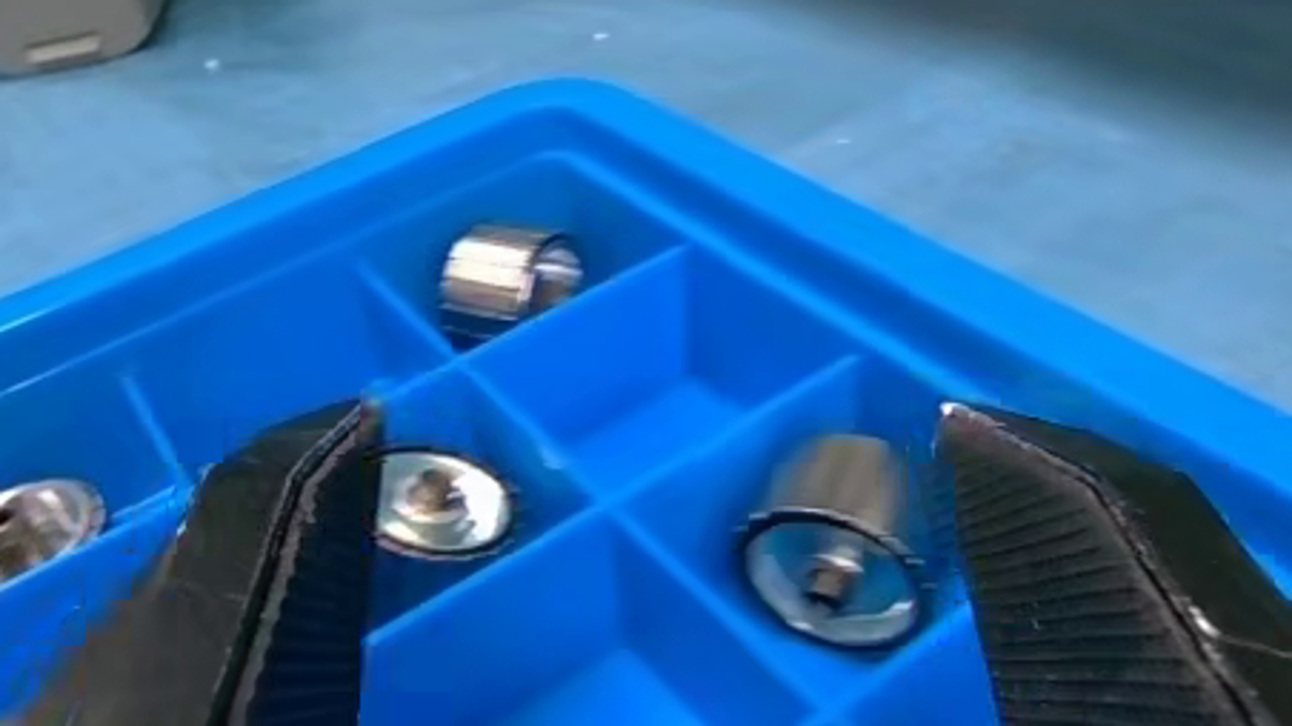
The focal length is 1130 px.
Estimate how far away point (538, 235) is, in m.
0.253
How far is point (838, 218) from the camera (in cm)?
21.0
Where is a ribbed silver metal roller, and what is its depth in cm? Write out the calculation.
Position in the image: (507, 275)
Edges: (440, 302), (569, 240)
Size in the image = √((569 - 440)² + (302 - 240)²) = 143 px
True size ≈ 3.2 cm
Distance = focal length · true size / size in the image = 1130 · 3.2 / 143 = 25.3 cm
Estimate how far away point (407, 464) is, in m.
0.206
